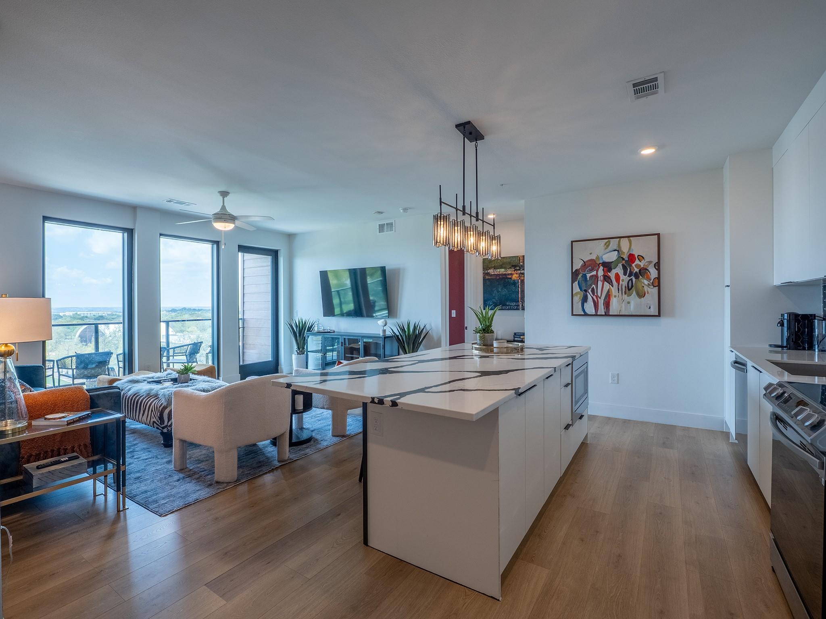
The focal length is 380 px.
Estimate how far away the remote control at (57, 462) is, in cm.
238.1
